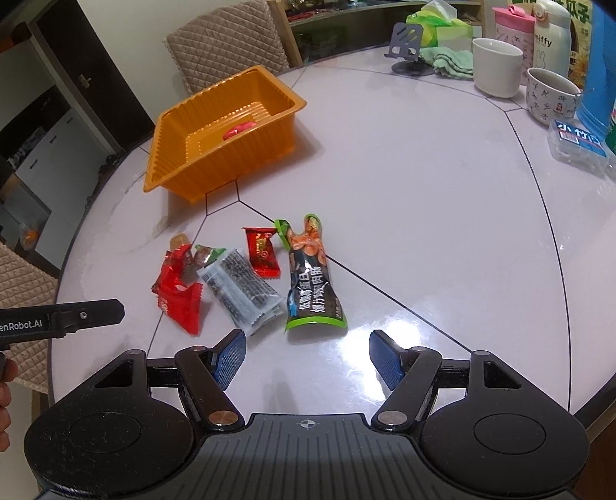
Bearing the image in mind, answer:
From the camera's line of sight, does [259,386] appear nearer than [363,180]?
Yes

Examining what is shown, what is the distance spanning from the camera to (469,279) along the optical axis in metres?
0.209

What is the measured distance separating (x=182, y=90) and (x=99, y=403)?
1541 millimetres

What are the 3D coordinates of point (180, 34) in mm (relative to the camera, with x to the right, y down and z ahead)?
(-498, -910, 771)

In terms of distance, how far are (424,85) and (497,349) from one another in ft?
1.382

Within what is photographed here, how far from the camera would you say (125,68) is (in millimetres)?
928

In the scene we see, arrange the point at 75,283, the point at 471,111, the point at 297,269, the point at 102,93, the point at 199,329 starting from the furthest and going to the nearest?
the point at 102,93, the point at 75,283, the point at 471,111, the point at 199,329, the point at 297,269

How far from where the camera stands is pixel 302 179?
0.322 meters

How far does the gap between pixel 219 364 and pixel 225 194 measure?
291mm

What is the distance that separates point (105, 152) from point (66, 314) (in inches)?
130.51

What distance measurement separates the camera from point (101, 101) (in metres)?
2.066

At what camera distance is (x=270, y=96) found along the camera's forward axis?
0.401 meters

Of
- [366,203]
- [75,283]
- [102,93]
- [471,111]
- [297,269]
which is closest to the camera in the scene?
[297,269]

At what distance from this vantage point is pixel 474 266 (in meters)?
0.213

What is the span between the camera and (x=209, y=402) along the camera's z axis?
63 millimetres

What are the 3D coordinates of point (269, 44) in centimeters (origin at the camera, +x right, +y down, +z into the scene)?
(-15.3, -88.7, 89.1)

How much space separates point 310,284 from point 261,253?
6.3cm

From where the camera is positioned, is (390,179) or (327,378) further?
(390,179)

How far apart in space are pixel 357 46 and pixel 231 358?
1.551 metres

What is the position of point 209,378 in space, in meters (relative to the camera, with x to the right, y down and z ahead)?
(-0.028, 0.032, 0.075)

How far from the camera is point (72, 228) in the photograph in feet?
5.861

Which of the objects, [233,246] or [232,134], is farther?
[232,134]

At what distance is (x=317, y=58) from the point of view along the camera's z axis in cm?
109.3
